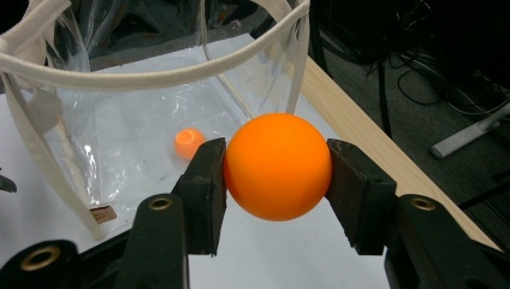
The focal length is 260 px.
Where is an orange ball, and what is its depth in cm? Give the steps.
Position in the image: (190, 139)
Endpoints: (178, 153), (197, 129)
Size in pixels = √((197 − 178)² + (153 − 129)²) = 31 px
Actual size ≈ 3.7 cm
Depth = focal length × actual size ÷ size in pixels = 260 × 3.7 ÷ 31 = 31.0 cm
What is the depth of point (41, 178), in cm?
31.1
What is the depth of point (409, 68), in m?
1.577
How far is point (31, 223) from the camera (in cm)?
28.3
